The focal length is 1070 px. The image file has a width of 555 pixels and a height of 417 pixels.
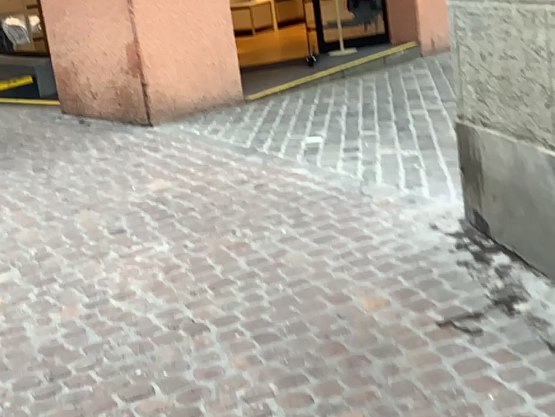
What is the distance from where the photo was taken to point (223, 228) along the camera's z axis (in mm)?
4551

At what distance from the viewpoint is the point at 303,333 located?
345 centimetres

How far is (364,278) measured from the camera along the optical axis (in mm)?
3853

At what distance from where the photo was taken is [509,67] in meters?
3.58

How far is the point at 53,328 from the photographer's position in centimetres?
373
